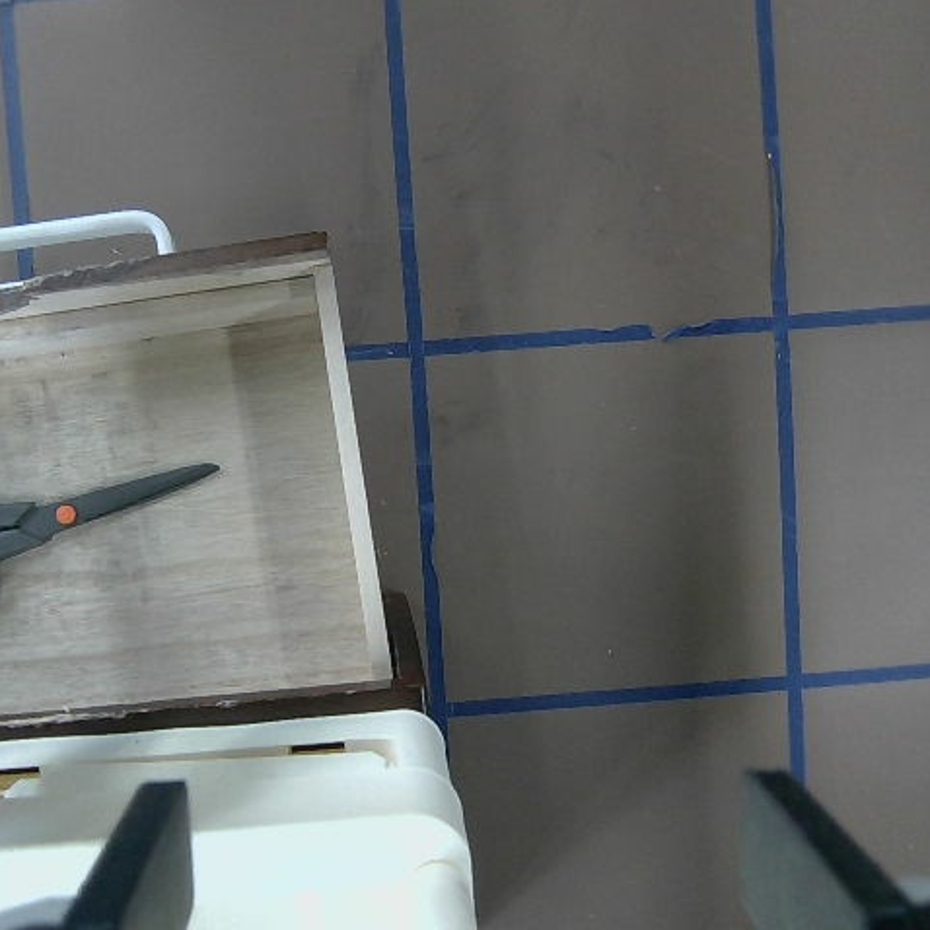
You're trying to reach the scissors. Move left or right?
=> left
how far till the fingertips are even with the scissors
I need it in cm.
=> 29.8cm
